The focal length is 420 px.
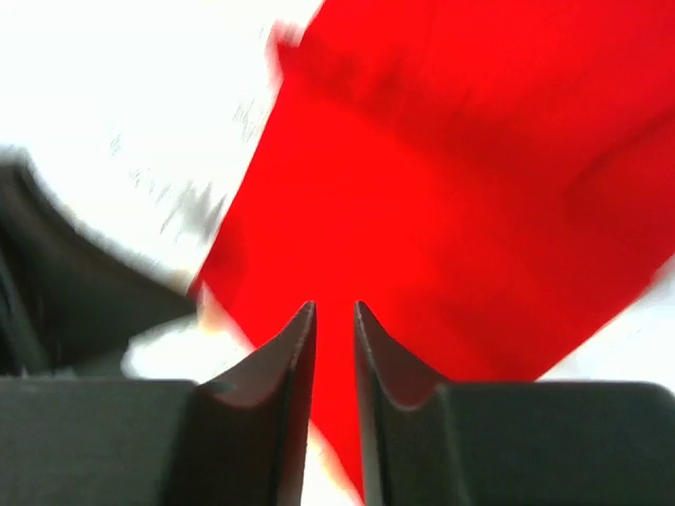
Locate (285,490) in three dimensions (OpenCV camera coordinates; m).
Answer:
(-0.009, 0.040, 0.071)

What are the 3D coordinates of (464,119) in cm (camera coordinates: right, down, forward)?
(6.0, -6.5, 19.4)

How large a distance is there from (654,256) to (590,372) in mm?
54

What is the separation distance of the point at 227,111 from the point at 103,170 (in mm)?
194

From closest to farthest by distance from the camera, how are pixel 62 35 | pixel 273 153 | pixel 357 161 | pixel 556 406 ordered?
pixel 556 406 → pixel 357 161 → pixel 273 153 → pixel 62 35

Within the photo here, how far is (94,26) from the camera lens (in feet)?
1.342

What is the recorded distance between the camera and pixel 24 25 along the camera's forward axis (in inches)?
20.12

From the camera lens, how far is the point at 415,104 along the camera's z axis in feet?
0.684

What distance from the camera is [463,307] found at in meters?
0.205

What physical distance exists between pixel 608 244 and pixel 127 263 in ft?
0.745

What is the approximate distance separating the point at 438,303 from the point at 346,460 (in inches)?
4.73

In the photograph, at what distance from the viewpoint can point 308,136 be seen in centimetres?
25.1

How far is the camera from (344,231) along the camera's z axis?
241mm

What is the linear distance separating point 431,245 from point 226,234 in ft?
0.526

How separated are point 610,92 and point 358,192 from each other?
0.123 metres

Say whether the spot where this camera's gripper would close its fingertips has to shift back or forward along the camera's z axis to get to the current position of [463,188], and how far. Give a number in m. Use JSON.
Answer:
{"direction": "forward", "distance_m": 0.048}

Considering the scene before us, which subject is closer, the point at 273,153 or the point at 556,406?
the point at 556,406

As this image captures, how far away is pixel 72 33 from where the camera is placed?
1.435 ft

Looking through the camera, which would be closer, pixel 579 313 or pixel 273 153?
pixel 579 313

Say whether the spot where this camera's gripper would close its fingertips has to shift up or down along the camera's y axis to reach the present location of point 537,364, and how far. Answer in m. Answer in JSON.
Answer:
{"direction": "down", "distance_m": 0.029}

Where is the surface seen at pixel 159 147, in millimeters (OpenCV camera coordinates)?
(-153, -95, 354)

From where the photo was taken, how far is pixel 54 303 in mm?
193

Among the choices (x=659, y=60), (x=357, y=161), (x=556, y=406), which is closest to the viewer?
(x=556, y=406)

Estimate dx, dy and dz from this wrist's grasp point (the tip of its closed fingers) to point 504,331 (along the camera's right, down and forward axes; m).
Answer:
(0.080, 0.016, 0.045)

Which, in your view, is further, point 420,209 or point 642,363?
point 420,209

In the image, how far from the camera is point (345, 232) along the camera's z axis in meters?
0.240

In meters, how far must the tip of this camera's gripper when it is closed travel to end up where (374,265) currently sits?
0.086
